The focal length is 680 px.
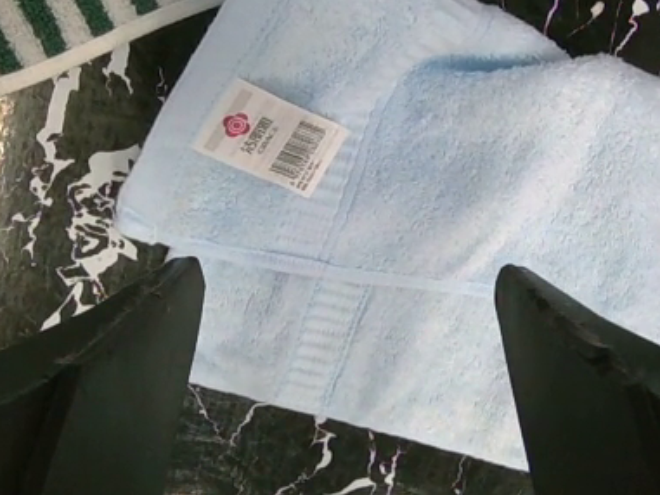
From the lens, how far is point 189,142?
0.223m

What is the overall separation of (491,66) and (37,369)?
203 millimetres

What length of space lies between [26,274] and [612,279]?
0.242m

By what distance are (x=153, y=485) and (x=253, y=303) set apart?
149 mm

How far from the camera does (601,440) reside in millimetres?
88

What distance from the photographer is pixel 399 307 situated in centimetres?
28.4

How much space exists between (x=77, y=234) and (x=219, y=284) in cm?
5.4

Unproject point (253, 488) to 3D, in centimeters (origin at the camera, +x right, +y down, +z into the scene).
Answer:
(-3.3, 10.4, 30.4)

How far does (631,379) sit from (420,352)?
0.216m

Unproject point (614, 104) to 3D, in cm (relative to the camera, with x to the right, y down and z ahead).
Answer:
(11.1, -5.6, 25.6)

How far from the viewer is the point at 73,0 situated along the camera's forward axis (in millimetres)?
214

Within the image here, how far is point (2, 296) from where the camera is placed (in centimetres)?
24.7

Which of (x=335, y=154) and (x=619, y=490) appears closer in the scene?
(x=619, y=490)

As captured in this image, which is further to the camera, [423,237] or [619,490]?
[423,237]

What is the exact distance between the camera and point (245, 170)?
237mm

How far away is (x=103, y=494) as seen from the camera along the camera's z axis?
0.315 ft

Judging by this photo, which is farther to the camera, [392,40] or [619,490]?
[392,40]

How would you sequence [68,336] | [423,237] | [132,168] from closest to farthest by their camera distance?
[68,336] → [132,168] → [423,237]

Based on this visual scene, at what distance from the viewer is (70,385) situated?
8.3cm

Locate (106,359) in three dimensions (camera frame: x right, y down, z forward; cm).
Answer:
(-3.0, 1.5, 9.4)

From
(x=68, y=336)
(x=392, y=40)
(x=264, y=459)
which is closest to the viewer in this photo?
(x=68, y=336)

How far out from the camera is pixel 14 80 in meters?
0.221

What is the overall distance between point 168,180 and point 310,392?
0.113m
